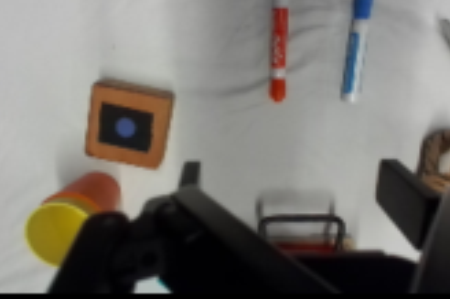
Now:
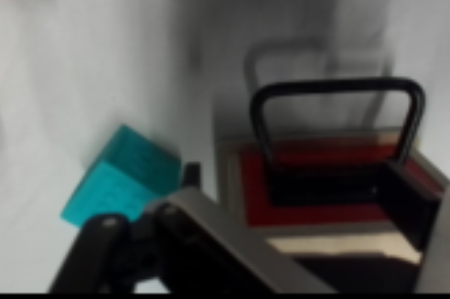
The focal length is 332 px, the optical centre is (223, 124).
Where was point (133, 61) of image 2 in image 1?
hidden
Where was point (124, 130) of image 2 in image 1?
hidden
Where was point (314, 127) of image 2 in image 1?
[294, 238]
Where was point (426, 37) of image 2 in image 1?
[351, 193]
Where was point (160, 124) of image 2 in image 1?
hidden
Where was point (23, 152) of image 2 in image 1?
hidden
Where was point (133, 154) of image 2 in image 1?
hidden
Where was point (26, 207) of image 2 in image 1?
hidden
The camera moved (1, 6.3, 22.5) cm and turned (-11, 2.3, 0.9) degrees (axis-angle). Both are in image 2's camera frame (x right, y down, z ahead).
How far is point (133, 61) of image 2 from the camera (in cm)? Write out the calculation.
Match in image 1: hidden, so can't triangulate
Depth by eye ~ 23.3 cm
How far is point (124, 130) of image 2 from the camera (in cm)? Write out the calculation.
Match in image 1: hidden, so can't triangulate
Depth by eye ~ 24.8 cm
